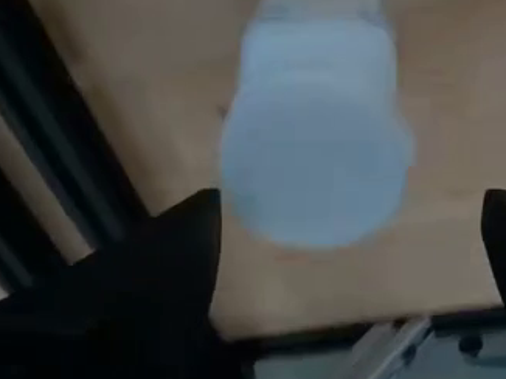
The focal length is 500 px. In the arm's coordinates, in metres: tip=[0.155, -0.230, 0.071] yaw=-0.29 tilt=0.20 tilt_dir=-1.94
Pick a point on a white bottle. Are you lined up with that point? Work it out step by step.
White bottle: at (317, 137)
Going straight down, the gripper lands at: (358, 214)
Gap right in the image ≈ -0.009 m
Gap up in the image ≈ 0.019 m
Image right, in the arm's axes = (cos(yaw), sin(yaw)) = (cos(-0.29), sin(-0.29)) = (0.958, -0.286)
Image up, in the arm's axes = (-sin(yaw), cos(yaw)) = (0.286, 0.958)
Move = gap right × image right + gap up × image up = -0.009 × (0.958, -0.286) + 0.019 × (0.286, 0.958) = (-0.003, 0.021) m
Goal = tip + move = (0.155, -0.230) + (-0.003, 0.021) = (0.152, -0.209) m
Length of the move = √((-0.003)² + 0.021²) = 0.021 m
Lined up (within 0.02 m)? 0.021 ≥ 0.02, so no
